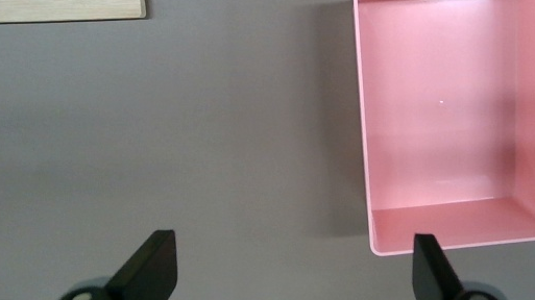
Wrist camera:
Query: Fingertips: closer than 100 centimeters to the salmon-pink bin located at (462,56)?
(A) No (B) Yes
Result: (B)
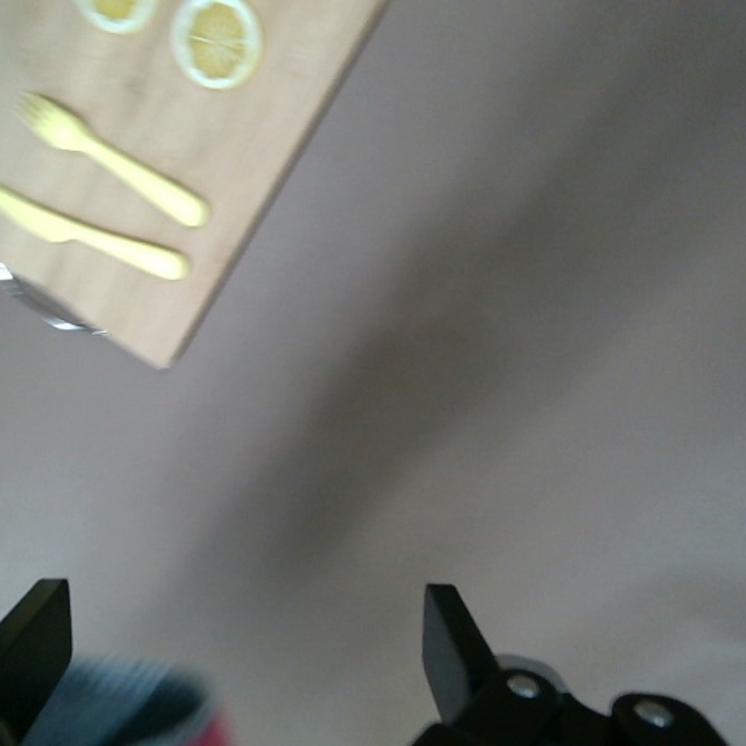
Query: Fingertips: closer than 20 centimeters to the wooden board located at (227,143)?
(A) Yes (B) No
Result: (B)
